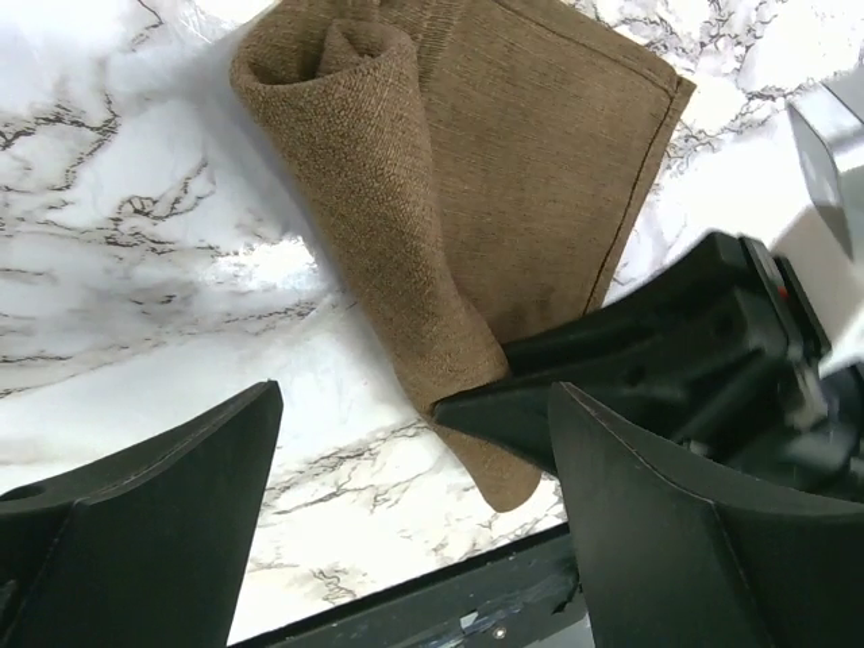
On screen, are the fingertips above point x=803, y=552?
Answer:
Yes.
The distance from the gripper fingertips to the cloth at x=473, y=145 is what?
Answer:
0.104 meters.
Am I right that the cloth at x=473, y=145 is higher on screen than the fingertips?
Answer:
Yes.
